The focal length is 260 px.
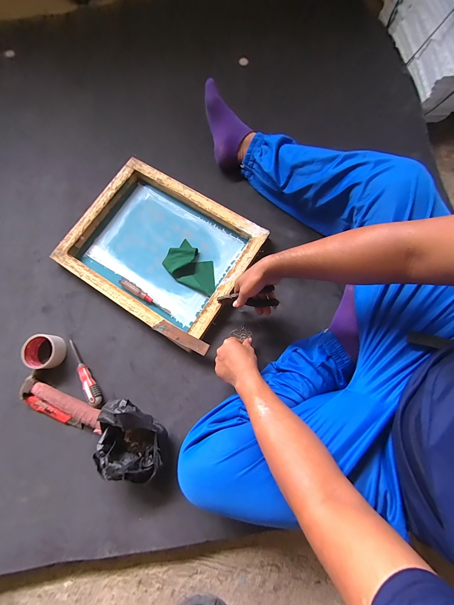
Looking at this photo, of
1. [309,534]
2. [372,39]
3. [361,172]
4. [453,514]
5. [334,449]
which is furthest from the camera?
[372,39]

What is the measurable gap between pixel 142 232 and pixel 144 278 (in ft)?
0.448

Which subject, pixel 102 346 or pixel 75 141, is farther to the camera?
pixel 75 141

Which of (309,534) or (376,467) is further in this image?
(376,467)

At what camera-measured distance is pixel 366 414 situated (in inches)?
17.26

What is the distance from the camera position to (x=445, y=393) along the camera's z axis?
334 mm

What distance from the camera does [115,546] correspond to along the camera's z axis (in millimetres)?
563

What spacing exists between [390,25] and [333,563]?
1292 millimetres

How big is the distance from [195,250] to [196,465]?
0.496 m

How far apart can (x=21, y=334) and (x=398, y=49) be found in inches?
52.71

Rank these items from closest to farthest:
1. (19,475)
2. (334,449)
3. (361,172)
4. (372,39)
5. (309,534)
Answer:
1. (309,534)
2. (334,449)
3. (361,172)
4. (19,475)
5. (372,39)

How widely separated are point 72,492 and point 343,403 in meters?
0.650

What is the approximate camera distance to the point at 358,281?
43.2 cm

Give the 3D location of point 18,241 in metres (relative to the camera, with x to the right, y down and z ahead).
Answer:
(-0.591, -0.173, 0.730)

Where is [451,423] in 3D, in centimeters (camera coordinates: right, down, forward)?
(25.8, 13.9, 29.7)

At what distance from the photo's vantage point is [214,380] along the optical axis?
2.074 feet

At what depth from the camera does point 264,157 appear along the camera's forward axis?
67.1cm

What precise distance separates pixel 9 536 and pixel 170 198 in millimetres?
898

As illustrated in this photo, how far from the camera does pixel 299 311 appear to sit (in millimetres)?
658

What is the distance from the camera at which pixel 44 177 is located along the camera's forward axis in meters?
0.779

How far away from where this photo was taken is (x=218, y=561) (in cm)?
57.4

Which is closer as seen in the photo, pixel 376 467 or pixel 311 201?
pixel 376 467

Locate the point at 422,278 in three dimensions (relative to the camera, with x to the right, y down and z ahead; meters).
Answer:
(0.274, -0.034, 0.362)
